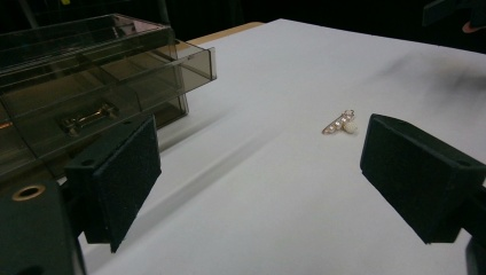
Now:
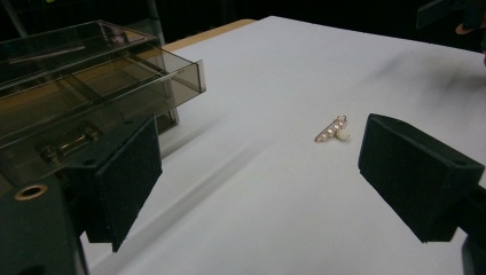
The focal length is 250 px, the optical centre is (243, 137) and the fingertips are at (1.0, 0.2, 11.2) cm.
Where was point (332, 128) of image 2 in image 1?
[340, 121]
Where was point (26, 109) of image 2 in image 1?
[46, 89]
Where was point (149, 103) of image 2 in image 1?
[160, 92]
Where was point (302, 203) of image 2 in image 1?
[308, 190]
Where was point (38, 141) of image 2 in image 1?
[57, 114]
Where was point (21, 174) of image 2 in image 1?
[41, 145]
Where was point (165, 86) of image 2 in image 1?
[176, 74]
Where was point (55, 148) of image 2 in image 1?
[73, 120]
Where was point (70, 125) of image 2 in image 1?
[87, 101]
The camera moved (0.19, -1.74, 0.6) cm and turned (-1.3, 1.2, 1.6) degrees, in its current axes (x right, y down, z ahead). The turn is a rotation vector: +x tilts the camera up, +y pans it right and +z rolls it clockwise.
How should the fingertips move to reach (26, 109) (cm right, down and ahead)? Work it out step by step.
Same point in image 1: (46, 89)
Lens distortion: small
With the camera's turn undone = (46, 89) rotated by (1.3, -1.2, -1.6) degrees = (35, 88)
Disparity in y = 88 - 109 = -21 px
Pixels from centre = 88 - 137 = -49 px
Depth = (focal length × move down - pixels from centre × move ahead) / disparity = (250 × (-1.74) - (-49) × 0.6) / (-21) = (-435 - (-29.4)) / (-21) = -405.6 / (-21) = 19.3 cm
Right of the camera ≈ -16.9 cm
Down from the camera ≈ -2.2 cm
Offset = (right, down, depth) - fingertips = (-16.9, -2.2, 19.3) - (1.0, 0.2, 11.2) = (-17.9, -2.4, 8.1) cm
Is that point where the fingertips would close? no
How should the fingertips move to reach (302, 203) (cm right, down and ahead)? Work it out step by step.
Same point in image 1: (308, 190)
Lens distortion: small
With the camera's turn undone = (308, 190) rotated by (1.3, -1.2, -1.6) degrees = (304, 182)
Disparity in y = 182 - 203 = -21 px
Pixels from centre = 182 - 137 = 45 px
Depth = (focal length × move down - pixels from centre × move ahead) / disparity = (250 × (-1.74) - 45 × 0.6) / (-21) = (-435 - 27) / (-21) = -462 / (-21) = 22.0 cm
Right of the camera = (x - centre x) × depth / focal length = (302 - 243) × 22.0 / 250 = 5.2 cm
Down from the camera = (y - centre y) × depth / focal length = (203 - 137) × 22.0 / 250 = 5.8 cm
Offset = (right, down, depth) - fingertips = (5.2, 5.8, 22.0) - (1.0, 0.2, 11.2) = (4.2, 5.6, 10.8) cm
Is that point where the fingertips would close? no
